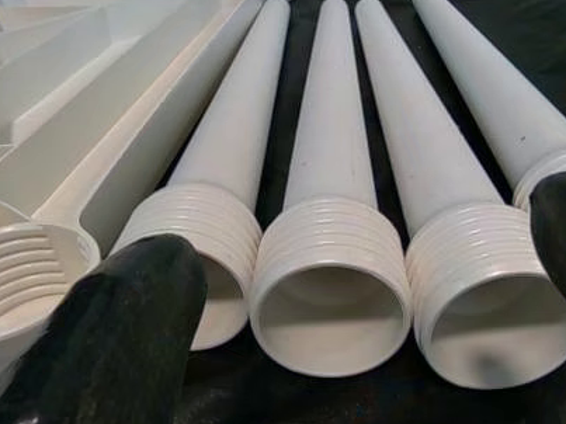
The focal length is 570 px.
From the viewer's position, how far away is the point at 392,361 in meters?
0.169

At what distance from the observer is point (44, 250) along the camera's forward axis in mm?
168

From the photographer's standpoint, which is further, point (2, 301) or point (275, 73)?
point (275, 73)

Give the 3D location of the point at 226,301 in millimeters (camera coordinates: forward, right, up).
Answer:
(171, -16, -26)

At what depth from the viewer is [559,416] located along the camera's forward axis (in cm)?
15.0

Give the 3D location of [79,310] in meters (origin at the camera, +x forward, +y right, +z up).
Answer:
(0.071, -0.024, -0.012)

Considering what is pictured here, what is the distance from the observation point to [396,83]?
0.269 m

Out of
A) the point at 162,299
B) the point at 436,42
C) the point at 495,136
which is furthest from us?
the point at 436,42

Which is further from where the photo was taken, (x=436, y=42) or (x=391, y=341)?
(x=436, y=42)

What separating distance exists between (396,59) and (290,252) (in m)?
0.176

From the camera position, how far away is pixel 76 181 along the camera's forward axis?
228 millimetres

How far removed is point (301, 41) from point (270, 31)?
0.049 metres

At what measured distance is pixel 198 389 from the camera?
0.165 m

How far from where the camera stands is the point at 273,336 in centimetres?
16.4

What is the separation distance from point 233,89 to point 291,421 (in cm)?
16.0

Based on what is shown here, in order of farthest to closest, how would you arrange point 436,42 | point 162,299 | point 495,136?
1. point 436,42
2. point 495,136
3. point 162,299

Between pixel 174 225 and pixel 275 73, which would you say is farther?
pixel 275 73

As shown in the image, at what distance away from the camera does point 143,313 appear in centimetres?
7.8

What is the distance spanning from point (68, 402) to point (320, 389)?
0.366ft

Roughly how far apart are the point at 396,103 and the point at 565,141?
0.075 m

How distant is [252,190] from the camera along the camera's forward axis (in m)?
0.206

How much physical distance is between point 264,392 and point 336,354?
0.074ft

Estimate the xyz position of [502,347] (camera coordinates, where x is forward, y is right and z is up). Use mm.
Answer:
(162, 62, -38)
